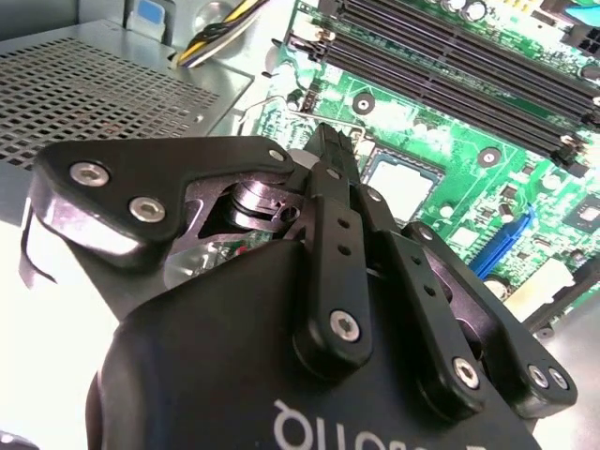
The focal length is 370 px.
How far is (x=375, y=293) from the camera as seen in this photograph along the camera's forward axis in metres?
0.10

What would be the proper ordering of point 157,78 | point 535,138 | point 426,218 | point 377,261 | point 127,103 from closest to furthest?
point 377,261 → point 127,103 → point 157,78 → point 535,138 → point 426,218

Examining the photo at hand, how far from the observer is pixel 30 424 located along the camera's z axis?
5.19 inches

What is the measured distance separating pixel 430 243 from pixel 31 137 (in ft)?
0.41

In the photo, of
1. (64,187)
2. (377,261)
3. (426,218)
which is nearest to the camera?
(64,187)

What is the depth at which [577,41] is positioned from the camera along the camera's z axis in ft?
0.51

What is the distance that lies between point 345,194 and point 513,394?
72mm

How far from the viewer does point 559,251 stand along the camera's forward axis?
229 mm

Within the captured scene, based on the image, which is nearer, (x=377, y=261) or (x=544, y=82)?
(x=377, y=261)

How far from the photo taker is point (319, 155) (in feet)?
0.49

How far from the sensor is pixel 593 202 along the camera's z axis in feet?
0.68

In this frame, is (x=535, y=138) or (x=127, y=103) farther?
(x=535, y=138)

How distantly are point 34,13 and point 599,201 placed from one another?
1.014ft

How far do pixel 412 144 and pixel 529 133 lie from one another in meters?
0.06

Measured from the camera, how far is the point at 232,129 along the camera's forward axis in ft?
0.71

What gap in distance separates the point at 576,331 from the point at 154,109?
31.0 centimetres

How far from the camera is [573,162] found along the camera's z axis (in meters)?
0.18

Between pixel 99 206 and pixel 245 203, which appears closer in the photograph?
pixel 99 206

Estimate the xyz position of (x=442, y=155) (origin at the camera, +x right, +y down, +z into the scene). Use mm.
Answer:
(80, -38, 204)

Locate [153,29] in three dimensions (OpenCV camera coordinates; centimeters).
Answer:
(-7.5, -10.1, 19.2)

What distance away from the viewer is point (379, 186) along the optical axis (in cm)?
21.3

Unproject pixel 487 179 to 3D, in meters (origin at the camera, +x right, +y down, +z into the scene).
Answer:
(0.106, -0.025, 0.208)

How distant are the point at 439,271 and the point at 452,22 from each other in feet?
0.39
